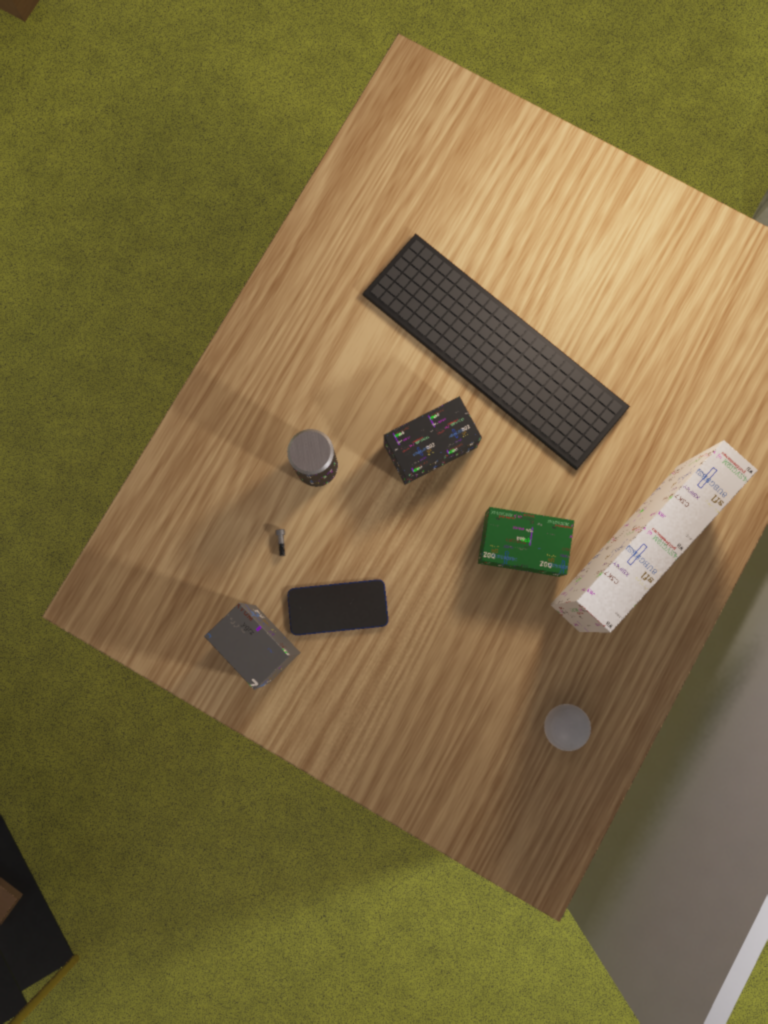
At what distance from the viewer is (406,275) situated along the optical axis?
1443 mm

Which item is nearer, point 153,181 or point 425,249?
point 425,249

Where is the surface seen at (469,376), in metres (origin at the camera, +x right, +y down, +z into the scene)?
(0.133, -0.210, 1.422)

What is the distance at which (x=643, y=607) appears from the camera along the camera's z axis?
139.0cm

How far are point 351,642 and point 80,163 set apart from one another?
1.653 meters

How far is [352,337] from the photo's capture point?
1.445 meters

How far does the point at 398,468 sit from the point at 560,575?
29.0cm

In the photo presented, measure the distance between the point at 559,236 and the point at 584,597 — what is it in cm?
61.3

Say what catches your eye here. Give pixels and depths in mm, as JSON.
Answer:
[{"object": "can", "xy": [313, 457], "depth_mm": 1297}]

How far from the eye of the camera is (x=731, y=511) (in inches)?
55.41

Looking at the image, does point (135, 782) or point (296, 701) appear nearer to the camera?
point (296, 701)

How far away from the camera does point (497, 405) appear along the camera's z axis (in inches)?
56.09

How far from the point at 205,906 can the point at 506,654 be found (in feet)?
3.945

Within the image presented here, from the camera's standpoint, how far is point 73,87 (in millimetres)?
2402

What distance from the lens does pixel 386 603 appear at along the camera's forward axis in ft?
4.546

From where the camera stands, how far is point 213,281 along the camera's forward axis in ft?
7.658

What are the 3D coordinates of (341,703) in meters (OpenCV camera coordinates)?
(-0.064, 0.287, 1.375)
